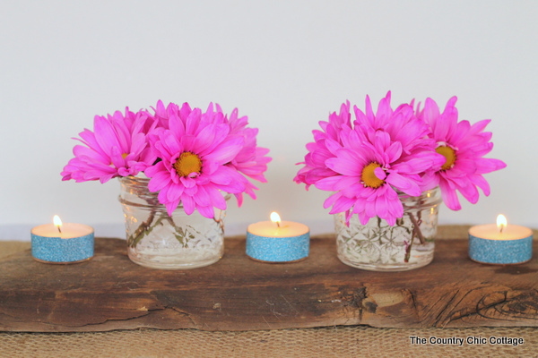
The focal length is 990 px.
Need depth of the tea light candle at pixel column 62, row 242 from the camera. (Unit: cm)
61.3 cm
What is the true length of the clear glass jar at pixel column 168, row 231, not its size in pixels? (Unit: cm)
7.2 cm
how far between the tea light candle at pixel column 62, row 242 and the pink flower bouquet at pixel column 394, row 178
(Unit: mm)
212 mm
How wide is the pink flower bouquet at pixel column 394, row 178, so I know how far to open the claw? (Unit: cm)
10.5 cm
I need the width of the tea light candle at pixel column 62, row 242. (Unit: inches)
1.5 in
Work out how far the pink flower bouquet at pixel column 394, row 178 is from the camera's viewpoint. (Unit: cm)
54.9 cm
